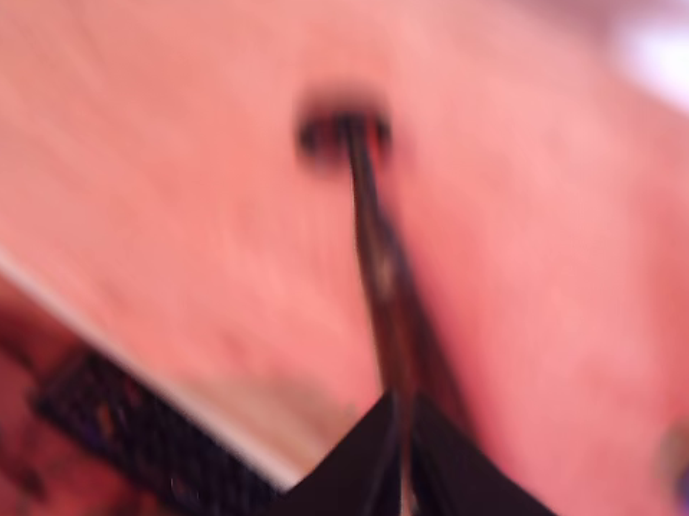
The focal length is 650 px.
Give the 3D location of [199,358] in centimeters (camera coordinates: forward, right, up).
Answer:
(25.6, -5.6, -3.9)

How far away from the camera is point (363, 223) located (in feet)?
0.948

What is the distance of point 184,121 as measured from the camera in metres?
0.314

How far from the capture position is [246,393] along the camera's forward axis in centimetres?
25.0

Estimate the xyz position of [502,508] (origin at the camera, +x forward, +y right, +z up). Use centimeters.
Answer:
(8.4, 2.1, -3.3)

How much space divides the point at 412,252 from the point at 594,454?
11.0 cm

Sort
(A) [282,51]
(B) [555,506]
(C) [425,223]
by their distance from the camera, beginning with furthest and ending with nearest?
(A) [282,51], (C) [425,223], (B) [555,506]

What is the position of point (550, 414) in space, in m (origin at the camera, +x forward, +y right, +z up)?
(0.249, 0.080, -0.061)

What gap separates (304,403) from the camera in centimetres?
24.8

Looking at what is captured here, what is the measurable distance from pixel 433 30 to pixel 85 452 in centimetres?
29.6

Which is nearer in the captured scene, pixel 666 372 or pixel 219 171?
pixel 666 372

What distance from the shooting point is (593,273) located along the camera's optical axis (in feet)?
0.923

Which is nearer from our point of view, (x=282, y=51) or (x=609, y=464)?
(x=609, y=464)

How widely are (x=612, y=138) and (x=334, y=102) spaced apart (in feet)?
0.453

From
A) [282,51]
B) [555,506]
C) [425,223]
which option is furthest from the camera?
[282,51]

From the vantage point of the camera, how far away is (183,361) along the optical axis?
0.255 metres

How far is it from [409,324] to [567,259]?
0.080 m

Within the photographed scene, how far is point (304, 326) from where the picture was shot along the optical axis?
0.869 ft

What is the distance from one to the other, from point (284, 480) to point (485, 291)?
11.3 cm

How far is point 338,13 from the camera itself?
1.147 ft

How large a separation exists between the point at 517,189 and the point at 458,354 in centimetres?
9.0

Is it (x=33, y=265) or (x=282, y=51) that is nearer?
(x=33, y=265)

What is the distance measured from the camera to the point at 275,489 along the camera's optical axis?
34.6cm
